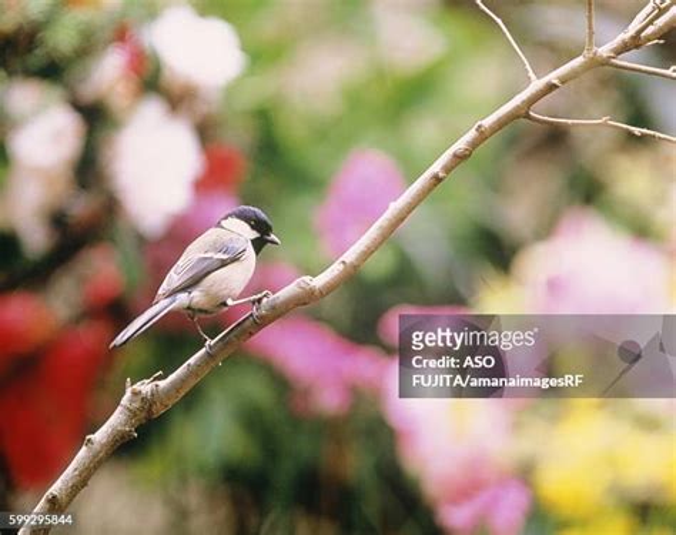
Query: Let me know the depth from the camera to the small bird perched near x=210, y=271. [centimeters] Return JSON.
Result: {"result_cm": 105}
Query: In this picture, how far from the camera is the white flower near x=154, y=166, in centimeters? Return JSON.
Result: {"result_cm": 151}
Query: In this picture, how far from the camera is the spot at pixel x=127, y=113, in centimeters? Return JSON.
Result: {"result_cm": 152}
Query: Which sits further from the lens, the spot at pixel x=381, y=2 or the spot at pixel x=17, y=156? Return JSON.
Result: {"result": "spot at pixel x=381, y=2"}
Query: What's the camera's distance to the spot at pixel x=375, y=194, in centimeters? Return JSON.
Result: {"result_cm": 162}
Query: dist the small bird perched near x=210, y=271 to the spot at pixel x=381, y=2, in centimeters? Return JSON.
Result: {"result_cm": 108}
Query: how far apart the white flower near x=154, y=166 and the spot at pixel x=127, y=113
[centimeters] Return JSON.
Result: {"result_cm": 6}
